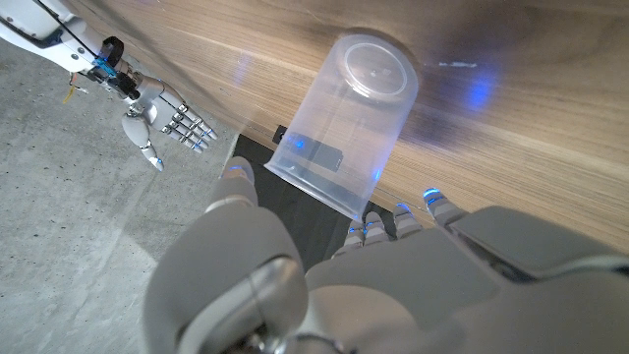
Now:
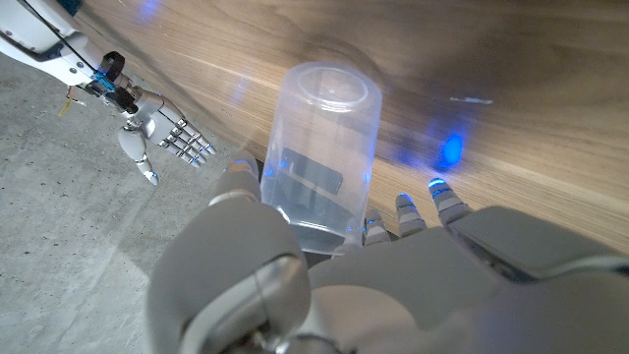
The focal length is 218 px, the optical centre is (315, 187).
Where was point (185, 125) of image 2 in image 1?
[186, 110]
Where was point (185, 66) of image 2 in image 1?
[183, 43]
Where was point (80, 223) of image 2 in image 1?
[85, 207]
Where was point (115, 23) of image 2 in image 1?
out of view
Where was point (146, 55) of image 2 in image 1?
[143, 33]
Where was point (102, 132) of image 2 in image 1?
[100, 115]
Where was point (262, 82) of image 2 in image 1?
[262, 56]
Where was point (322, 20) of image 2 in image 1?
out of view
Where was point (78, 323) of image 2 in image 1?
[89, 302]
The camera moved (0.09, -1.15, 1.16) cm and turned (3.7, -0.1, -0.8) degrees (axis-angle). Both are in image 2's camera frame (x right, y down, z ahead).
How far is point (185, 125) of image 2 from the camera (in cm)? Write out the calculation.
Same point in image 1: (186, 110)
Lens distortion: small
Corrected for the turn = (186, 110) rotated by (-3.7, 0.1, 0.8) degrees = (190, 124)
Parallax in x = 190 − 185 = 5 px, too small to triangulate
Depth by eye ≈ 50.0 cm
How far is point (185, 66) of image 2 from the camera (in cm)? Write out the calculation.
Same point in image 1: (183, 43)
Lens distortion: small, but non-square pixels can throw off triangulation
Depth by eye ≈ 32.0 cm
